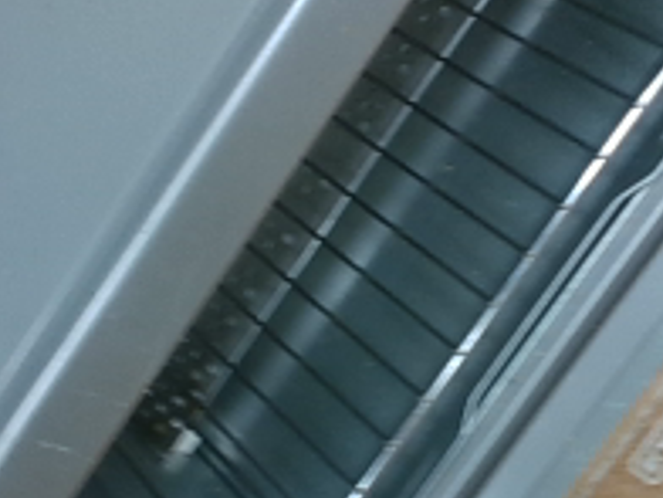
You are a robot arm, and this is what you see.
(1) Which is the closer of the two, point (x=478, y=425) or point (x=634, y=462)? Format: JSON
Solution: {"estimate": "point (x=478, y=425)"}
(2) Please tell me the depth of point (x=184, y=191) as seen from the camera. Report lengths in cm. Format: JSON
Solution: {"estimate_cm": 24.0}
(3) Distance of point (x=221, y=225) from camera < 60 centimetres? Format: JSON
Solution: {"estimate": true}
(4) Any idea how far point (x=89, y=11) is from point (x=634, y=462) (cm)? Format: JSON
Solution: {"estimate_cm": 27.0}
